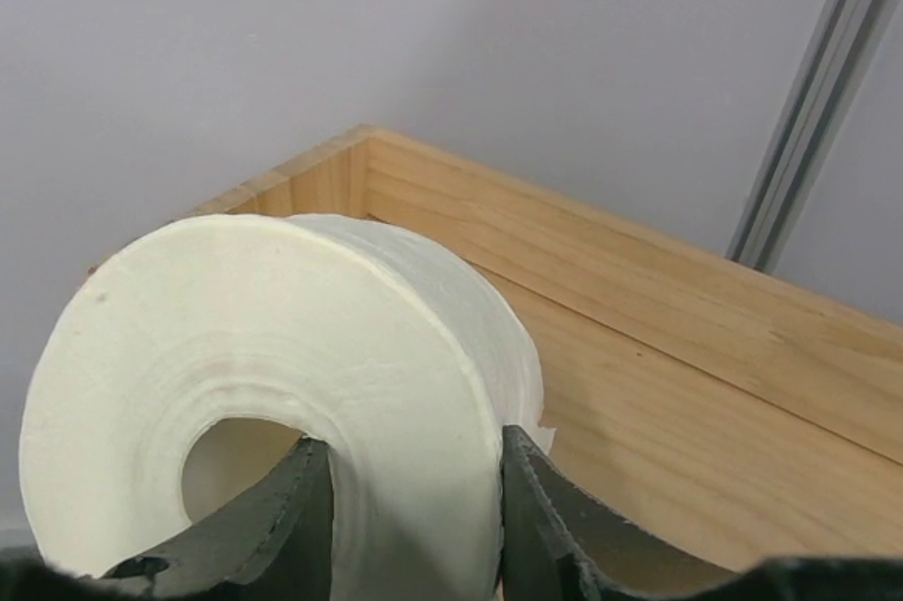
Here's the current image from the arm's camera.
Query: Looking at this frame, how far are the fingertips from the bare white roll at (238, 345)?
1. 25 mm 2. 151 mm 3. 82 mm 4. 45 mm
Result: 4
